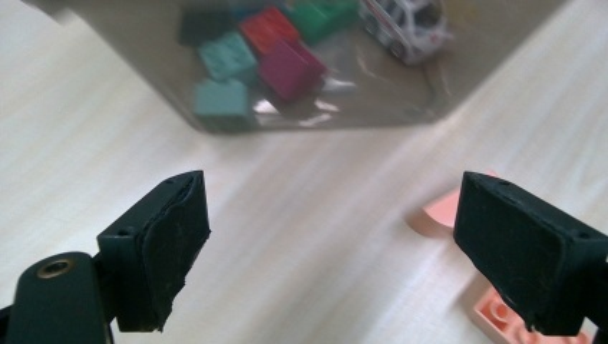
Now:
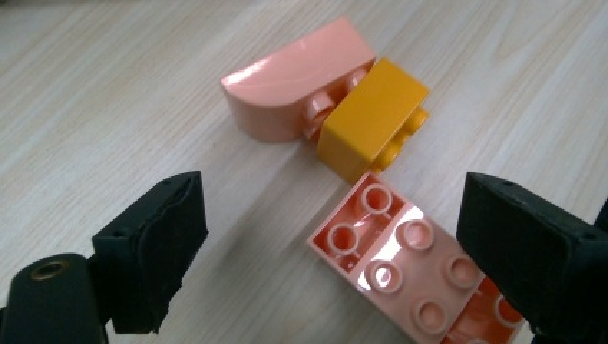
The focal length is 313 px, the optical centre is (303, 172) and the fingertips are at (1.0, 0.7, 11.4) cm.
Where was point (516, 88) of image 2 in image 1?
[598, 208]
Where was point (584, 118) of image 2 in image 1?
out of view
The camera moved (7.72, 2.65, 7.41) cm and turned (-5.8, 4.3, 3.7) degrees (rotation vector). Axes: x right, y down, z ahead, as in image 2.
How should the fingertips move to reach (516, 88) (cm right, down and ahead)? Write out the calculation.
Same point in image 1: (598, 208)
Lens distortion: small
Without the rotation = (598, 208) rotated by (5.8, -4.3, -3.7) degrees = (556, 158)
Disparity in y = 158 − 88 = 70 px
Pixels from centre = 158 − 172 = -14 px
Depth = (focal length × move down − pixels from centre × move ahead) / disparity = (313 × 2.65 − (-14) × 7.41) / 70 = (829.45 − (-103.74)) / 70 = 933.19 / 70 = 13.3 cm
Right of the camera ≈ 9.2 cm
Down from the camera ≈ -3.6 cm
Offset = (right, down, depth) − fingertips = (9.2, -3.6, 13.3) − (1.0, 0.7, 11.4) = (8.2, -4.3, 1.9) cm
If I closed now, would that point be between the fingertips? no
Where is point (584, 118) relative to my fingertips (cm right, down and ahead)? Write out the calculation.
Same point in image 1: out of view, so can't triangulate
Estimated depth ≈ 13.2 cm
Right of the camera ≈ 12.0 cm
Down from the camera ≈ -2.3 cm
Offset = (right, down, depth) − fingertips = (12.0, -2.3, 13.2) − (1.0, 0.7, 11.4) = (11.0, -3.0, 1.8) cm
If I closed now, would that point be between the fingertips? no
